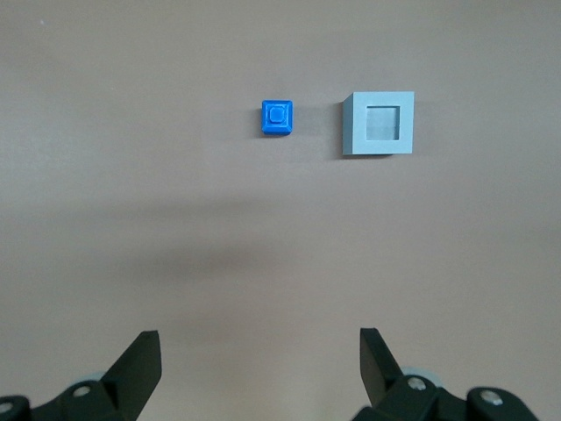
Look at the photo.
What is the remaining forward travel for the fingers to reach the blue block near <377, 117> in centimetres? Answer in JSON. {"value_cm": 38}
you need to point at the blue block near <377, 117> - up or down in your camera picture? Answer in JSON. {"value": "up"}
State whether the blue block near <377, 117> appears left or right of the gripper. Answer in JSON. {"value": "right"}
